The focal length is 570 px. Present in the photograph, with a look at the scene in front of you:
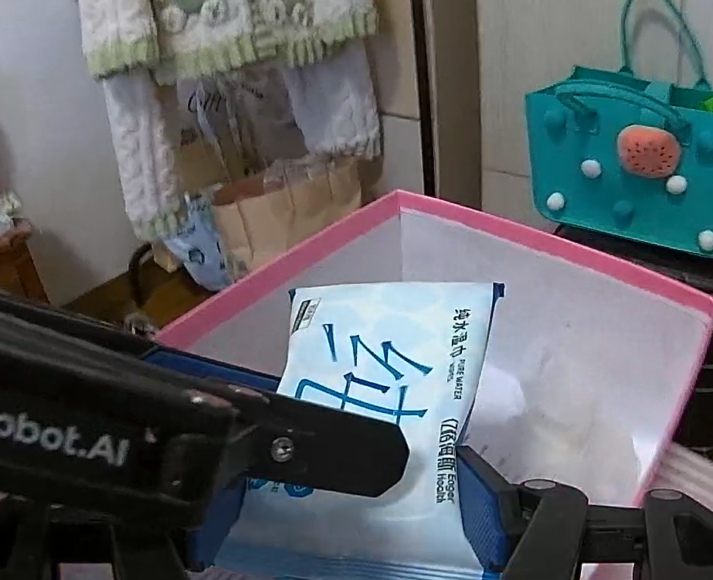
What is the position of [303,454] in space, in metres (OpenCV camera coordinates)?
(-0.011, 0.034, 0.118)

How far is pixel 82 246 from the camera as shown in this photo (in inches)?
59.87

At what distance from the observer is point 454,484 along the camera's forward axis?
0.14 metres

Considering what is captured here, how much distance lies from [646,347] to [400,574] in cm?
21.1

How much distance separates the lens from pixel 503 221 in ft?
1.04

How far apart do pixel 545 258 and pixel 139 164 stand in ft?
2.88

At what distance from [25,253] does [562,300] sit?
1.13 meters

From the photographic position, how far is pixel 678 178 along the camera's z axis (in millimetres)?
647

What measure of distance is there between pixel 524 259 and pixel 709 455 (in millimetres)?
704

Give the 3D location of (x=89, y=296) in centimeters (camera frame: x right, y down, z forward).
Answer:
(-79.3, 1.1, 159.0)

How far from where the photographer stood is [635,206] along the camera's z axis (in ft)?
2.33

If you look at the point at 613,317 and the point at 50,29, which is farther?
the point at 50,29

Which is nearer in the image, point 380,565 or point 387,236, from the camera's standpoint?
point 380,565

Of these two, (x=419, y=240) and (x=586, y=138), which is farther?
(x=586, y=138)

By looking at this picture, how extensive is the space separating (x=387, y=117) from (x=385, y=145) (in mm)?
71

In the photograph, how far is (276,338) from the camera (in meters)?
0.31

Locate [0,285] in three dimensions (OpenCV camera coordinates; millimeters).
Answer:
(-748, -21, 1052)

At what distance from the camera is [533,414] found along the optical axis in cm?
28.6

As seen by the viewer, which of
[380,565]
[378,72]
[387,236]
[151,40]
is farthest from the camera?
[378,72]

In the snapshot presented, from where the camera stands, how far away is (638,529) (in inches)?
3.17

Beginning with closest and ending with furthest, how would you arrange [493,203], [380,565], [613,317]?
[380,565] → [613,317] → [493,203]

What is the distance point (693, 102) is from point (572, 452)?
67.8cm

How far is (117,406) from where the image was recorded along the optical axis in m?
0.07
